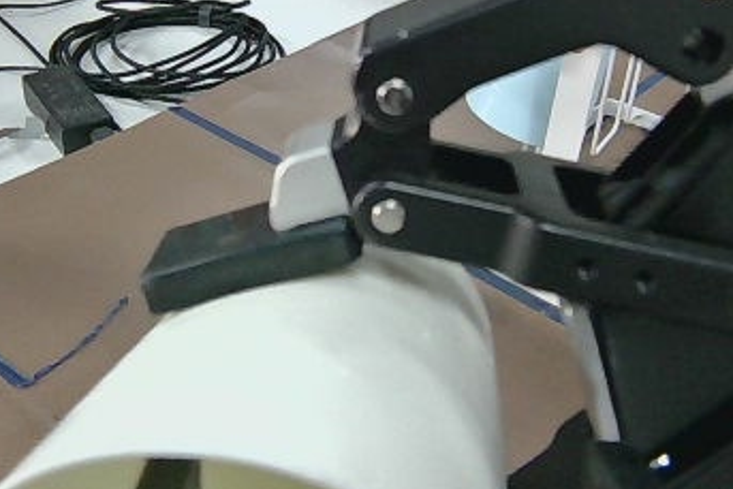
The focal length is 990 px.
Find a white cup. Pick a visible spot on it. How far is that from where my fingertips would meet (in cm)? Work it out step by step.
Where the fingertips would meet: at (407, 487), depth ≈ 16.0 cm
White cup: at (332, 400), depth ≈ 13.2 cm
Forward = object depth − fingertip depth = 13.2 − 16.0 = -2.8 cm
Right of the fingertips ≈ -1.2 cm
Down from the fingertips ≈ -2.2 cm
Total distance = √(forward² + right² + down²) = √((-2.8)² + (-1.2)² + (-2.2)²) = 3.8 cm
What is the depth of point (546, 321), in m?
0.57
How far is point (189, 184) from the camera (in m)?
0.67
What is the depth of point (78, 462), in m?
0.13
